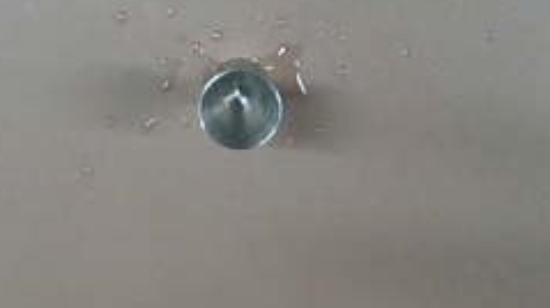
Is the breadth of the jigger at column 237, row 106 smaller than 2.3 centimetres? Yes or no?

no

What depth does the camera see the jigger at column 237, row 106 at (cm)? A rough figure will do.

62 centimetres

